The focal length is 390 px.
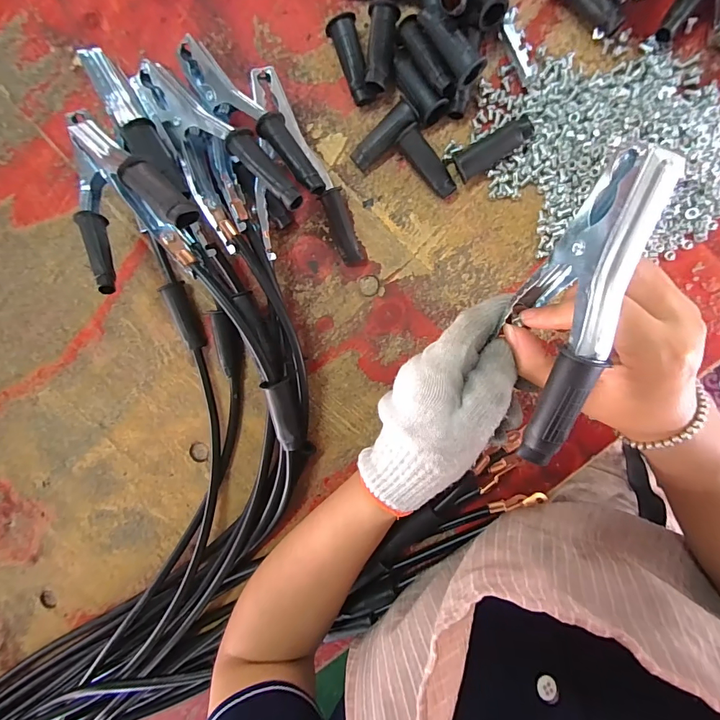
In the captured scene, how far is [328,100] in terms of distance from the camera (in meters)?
0.331

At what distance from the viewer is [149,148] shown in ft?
0.908

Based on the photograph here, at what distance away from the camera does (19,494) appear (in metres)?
0.401

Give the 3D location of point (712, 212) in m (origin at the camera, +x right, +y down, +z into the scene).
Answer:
(0.284, -0.119, 0.311)

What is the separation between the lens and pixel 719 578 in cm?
28.5

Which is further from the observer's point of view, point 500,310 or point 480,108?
point 480,108

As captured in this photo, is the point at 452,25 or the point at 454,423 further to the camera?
the point at 452,25

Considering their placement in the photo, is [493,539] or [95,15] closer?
[493,539]

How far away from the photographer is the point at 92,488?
39.4 cm

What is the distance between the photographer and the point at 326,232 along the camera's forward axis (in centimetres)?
34.5

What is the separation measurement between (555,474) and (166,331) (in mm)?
385

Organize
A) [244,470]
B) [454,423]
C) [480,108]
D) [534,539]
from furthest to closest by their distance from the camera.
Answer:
[244,470] → [480,108] → [534,539] → [454,423]

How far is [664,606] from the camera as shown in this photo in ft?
0.666

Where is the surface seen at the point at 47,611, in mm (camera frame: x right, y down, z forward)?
(-335, 269, 414)

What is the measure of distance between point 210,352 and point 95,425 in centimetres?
14.2

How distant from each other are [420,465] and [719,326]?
30.1 centimetres

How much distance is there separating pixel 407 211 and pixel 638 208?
20.5 centimetres

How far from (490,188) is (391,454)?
0.238m

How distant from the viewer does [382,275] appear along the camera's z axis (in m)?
0.345

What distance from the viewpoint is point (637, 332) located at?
18.3cm

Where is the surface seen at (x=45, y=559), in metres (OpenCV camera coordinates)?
(-0.331, 0.210, 0.406)

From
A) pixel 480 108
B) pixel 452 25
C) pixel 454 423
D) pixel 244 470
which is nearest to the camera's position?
pixel 454 423

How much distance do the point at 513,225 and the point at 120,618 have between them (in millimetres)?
532
